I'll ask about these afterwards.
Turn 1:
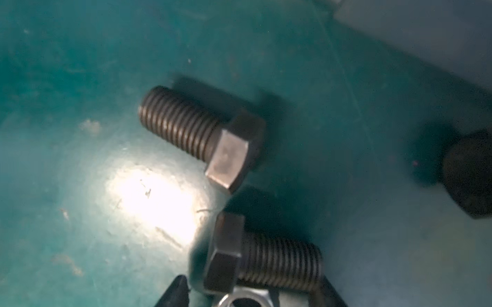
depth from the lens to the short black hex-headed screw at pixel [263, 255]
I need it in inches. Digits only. 3.1
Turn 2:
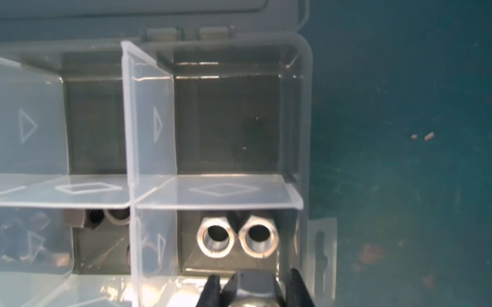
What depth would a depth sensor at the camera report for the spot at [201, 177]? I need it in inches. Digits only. 5.9
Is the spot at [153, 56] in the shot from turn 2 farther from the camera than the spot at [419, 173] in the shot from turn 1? Yep
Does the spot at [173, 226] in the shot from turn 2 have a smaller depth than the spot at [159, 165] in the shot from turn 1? Nope
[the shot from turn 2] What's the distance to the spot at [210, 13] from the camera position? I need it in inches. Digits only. 5.6
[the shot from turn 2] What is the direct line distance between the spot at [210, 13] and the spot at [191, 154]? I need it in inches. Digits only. 3.2
